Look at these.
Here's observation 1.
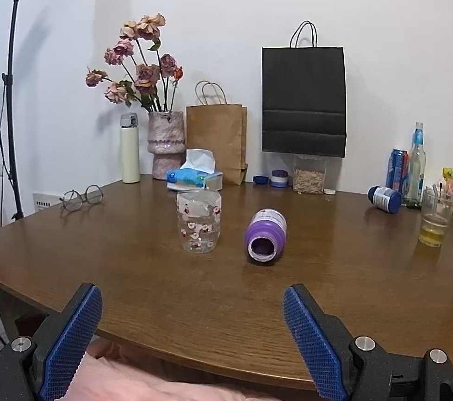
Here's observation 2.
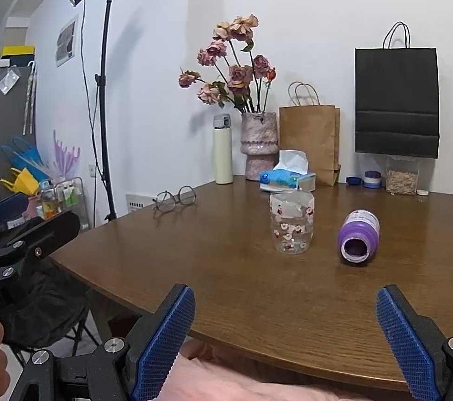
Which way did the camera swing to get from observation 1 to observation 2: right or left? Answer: Left
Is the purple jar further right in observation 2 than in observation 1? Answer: Yes
